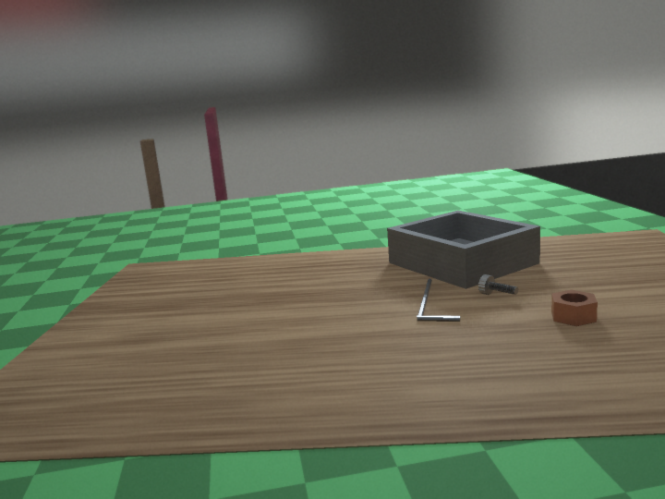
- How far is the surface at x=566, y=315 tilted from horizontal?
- 90 degrees
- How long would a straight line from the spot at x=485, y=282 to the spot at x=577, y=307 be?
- 0.075 metres
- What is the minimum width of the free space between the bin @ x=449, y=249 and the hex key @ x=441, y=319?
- 0.007 metres
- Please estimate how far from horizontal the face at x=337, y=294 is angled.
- 0 degrees
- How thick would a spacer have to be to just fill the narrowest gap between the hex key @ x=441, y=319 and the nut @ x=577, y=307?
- 0.058 metres
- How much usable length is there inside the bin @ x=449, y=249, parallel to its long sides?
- 0.078 metres
